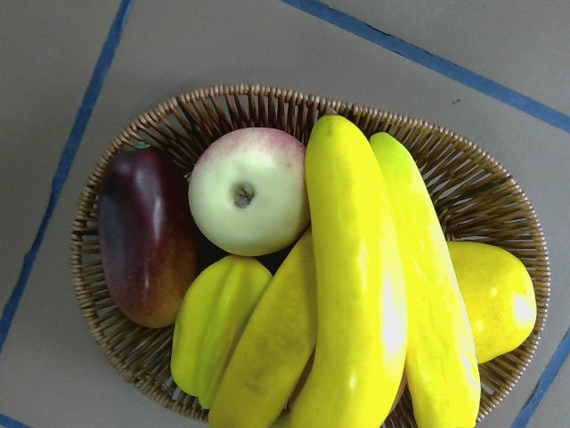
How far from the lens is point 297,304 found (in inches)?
8.52

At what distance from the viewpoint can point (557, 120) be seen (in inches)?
11.40

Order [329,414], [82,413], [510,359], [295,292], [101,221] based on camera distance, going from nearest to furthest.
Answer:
[329,414], [295,292], [101,221], [510,359], [82,413]

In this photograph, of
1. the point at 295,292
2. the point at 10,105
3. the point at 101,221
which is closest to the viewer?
the point at 295,292

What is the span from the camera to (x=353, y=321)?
7.39 inches

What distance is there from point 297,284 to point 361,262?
0.142 feet

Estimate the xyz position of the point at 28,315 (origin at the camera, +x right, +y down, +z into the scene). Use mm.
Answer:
(-205, 82, 328)

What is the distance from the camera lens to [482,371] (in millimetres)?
285

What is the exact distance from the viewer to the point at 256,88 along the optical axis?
0.831ft

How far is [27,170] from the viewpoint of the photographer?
31.4 centimetres

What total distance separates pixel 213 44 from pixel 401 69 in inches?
5.30

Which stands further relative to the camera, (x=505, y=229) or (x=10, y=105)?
(x=10, y=105)

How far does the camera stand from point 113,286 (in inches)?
10.13

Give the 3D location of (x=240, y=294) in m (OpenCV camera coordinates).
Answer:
(-0.027, 0.049, 0.244)

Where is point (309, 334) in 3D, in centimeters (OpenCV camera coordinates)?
(1.2, 6.2, 21.0)

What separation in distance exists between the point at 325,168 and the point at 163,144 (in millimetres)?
126

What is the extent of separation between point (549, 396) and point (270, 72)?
1.065ft

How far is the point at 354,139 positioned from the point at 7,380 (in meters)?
0.34

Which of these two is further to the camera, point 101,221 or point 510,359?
point 510,359

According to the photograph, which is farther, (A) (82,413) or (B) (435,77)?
(A) (82,413)

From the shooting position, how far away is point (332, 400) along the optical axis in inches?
7.49

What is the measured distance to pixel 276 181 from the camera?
0.742 feet

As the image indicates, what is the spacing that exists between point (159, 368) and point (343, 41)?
26.4 centimetres
